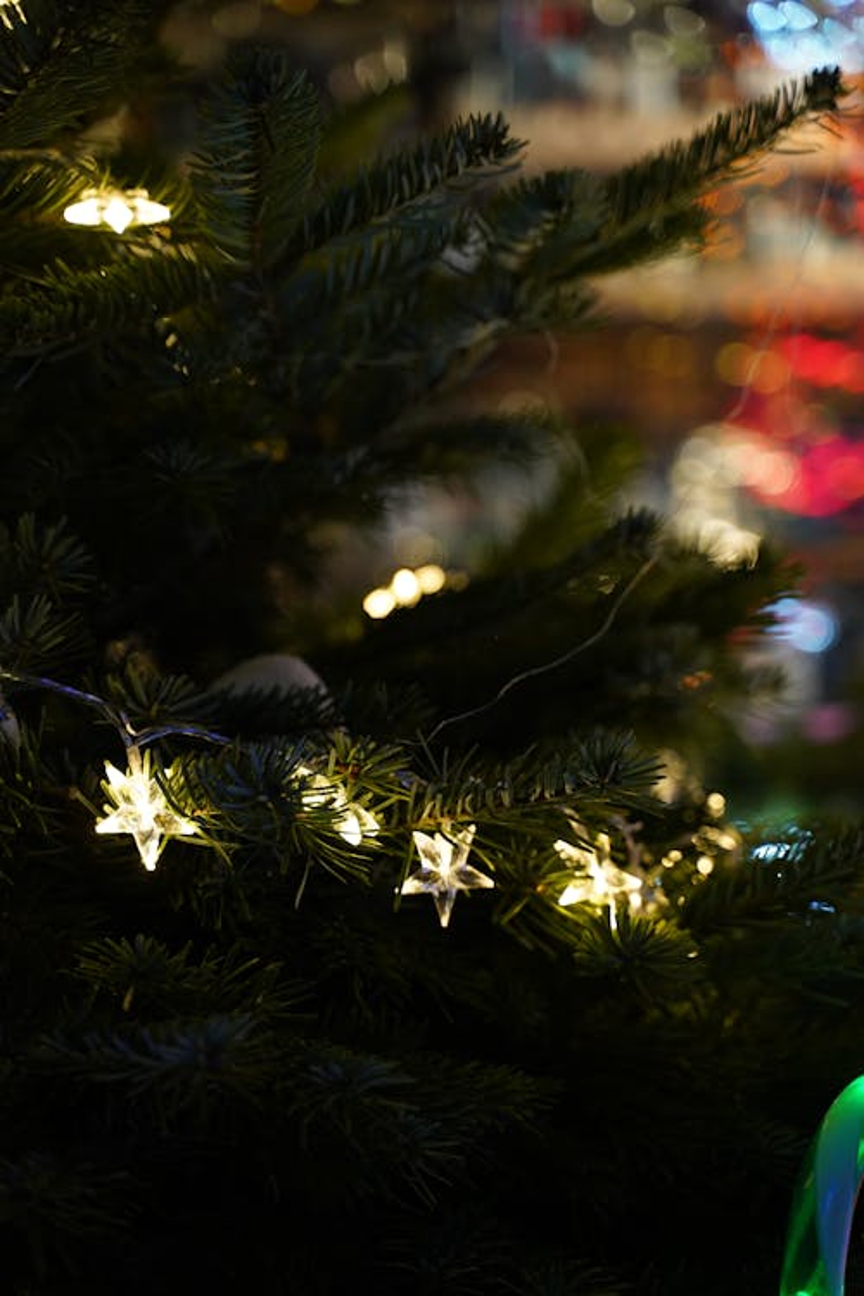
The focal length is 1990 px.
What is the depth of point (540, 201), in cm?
87.1
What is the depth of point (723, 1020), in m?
0.844
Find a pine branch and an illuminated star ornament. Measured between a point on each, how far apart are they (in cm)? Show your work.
Pine branch: pixel (534, 783), depth ≈ 72.0 cm
Illuminated star ornament: pixel (140, 809), depth ≈ 71.3 cm
Offset across the image ≈ 14.2 cm
Depth offset = 72.0 - 71.3 = 0.7 cm
Total distance = sqrt(offset across the image^2 + depth offset^2) = sqrt(14.2^2 + 0.7^2) = 14.2 cm
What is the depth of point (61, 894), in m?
0.784
